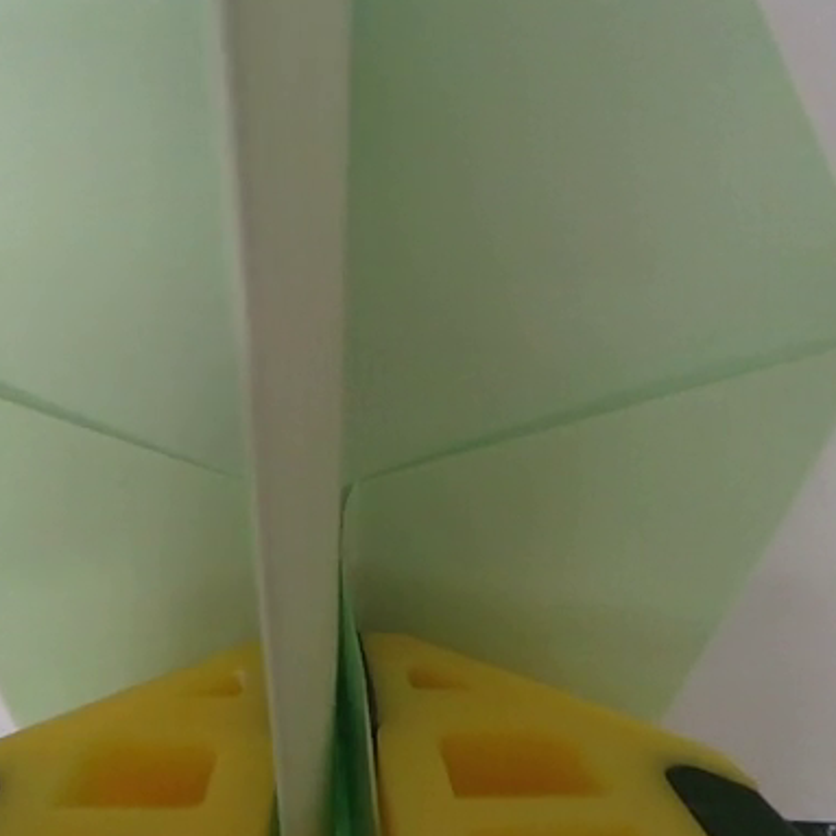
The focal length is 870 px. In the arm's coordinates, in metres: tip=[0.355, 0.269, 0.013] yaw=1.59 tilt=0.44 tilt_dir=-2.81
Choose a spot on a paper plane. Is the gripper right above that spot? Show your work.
Paper plane: pixel (570, 223)
Where the gripper would land: (326, 681)
Gap right in the image ≈ 0.026 m
Gap up in the image ≈ 0.048 m
Image right, in the arm's axes = (cos(yaw), sin(yaw)) = (cos(1.59), sin(1.59)) = (-0.019, 1.000)
Image up, in the arm's axes = (-sin(yaw), cos(yaw)) = (-1.000, -0.019)
Move = gap right * image right + gap up * image up = 0.026 * (-0.019, 1.000) + 0.048 * (-1.000, -0.019) = (-0.048, 0.025) m
Goal = tip + move = (0.355, 0.269) + (-0.048, 0.025) = (0.307, 0.294) m
Length of the move = sqrt((-0.048)^2 + 0.025^2) = 0.054 m
Lined up (within 0.02 m)? 0.054 >= 0.02, so no
